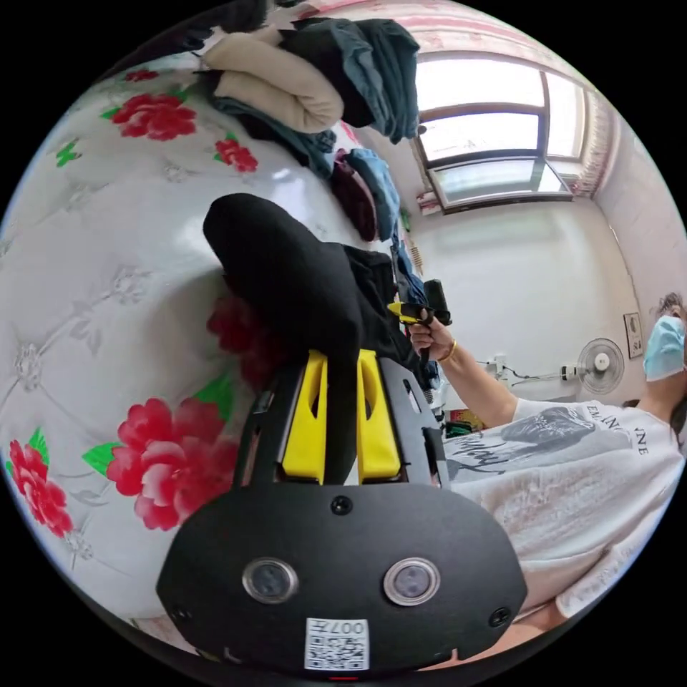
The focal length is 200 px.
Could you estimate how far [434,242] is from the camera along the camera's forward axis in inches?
65.45

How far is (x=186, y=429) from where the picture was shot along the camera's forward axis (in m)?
0.12

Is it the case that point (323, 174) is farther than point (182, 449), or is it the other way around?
point (323, 174)

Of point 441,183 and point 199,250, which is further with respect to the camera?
point 441,183

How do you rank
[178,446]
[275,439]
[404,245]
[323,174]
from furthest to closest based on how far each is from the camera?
[404,245]
[323,174]
[178,446]
[275,439]

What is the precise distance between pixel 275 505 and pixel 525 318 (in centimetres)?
194.0

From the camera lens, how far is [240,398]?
17.1 cm

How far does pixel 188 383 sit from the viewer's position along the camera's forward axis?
0.13 meters

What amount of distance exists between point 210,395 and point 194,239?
14.2 cm

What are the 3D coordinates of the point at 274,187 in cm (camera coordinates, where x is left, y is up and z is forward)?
(10.6, 24.2, 23.3)

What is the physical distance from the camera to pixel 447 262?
5.287ft

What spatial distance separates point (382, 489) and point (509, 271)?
198.8 centimetres

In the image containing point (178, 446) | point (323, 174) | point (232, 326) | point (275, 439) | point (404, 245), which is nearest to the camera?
point (275, 439)

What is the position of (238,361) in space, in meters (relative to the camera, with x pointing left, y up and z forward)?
(0.100, -0.011, 0.175)

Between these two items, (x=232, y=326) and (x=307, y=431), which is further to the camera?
(x=232, y=326)

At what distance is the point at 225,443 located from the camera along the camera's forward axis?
0.485 feet

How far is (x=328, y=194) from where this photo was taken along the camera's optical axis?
379 millimetres

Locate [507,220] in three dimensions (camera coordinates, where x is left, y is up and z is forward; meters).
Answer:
(-1.450, 1.142, 1.218)

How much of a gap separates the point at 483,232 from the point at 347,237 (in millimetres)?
1733

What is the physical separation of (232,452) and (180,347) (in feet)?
0.33

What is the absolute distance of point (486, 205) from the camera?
3.954ft

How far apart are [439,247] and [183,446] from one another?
209.9 centimetres

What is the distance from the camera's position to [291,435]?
0.233 feet
